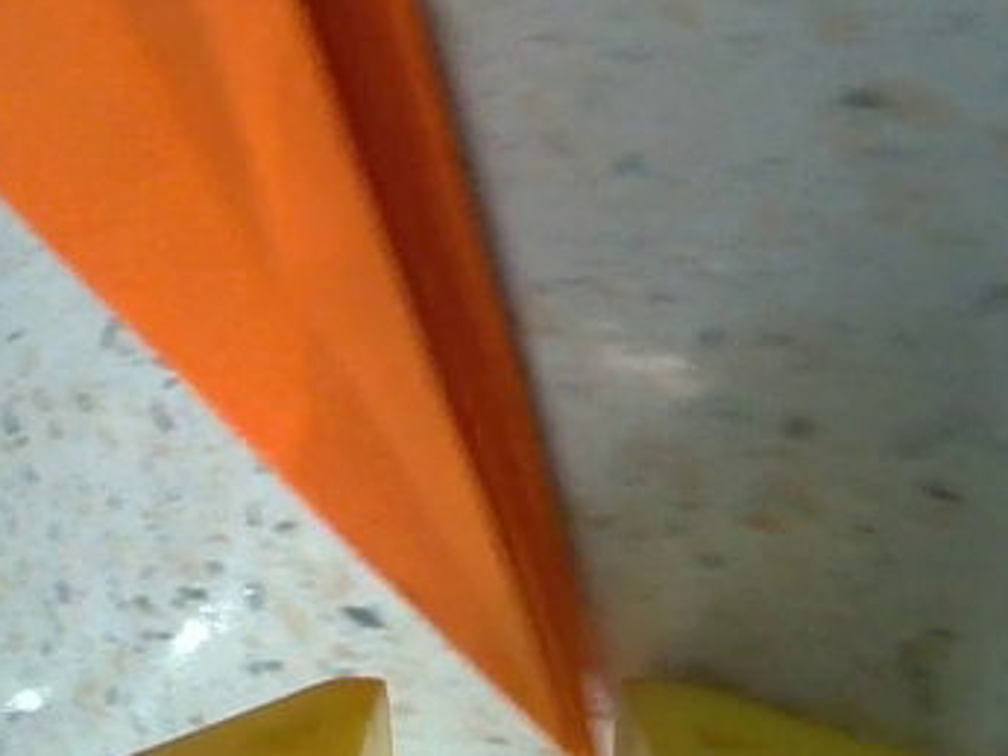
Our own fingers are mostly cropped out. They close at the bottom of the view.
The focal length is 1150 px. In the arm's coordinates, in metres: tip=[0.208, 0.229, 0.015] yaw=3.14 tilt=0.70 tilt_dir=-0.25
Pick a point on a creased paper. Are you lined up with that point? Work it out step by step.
Creased paper: pixel (133, 36)
Where the gripper would land if lowered straight down: (550, 698)
Gap right in the image ≈ -0.051 m
Gap up in the image ≈ 0.054 m
Image right, in the arm's axes = (cos(yaw), sin(yaw)) = (cos(3.14), sin(3.14)) = (-1.000, 0.002)
Image up, in the arm's axes = (-sin(yaw), cos(yaw)) = (-0.002, -1.000)
Move = gap right * image right + gap up * image up = -0.051 * (-1.000, 0.002) + 0.054 * (-0.002, -1.000) = (0.051, -0.054) m
New position = tip + move = (0.208, 0.229) + (0.051, -0.054) = (0.259, 0.175) m
Distance to move = sqrt(0.051^2 + (-0.054)^2) = 0.074 m
Lined up (within 0.02 m)? 0.074 >= 0.02, so no
